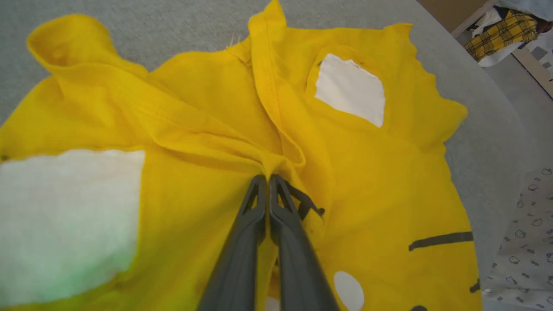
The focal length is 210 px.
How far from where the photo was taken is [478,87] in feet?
0.943

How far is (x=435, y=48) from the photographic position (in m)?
0.291

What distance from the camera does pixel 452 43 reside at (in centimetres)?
32.2

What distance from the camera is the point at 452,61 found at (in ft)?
0.959
